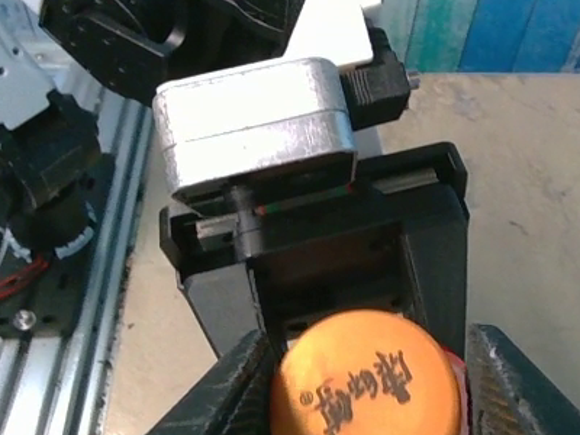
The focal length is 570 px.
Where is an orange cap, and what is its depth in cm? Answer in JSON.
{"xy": [367, 412], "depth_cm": 8.3}
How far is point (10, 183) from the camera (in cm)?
40.6
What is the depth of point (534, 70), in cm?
85.5
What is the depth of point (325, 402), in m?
0.09
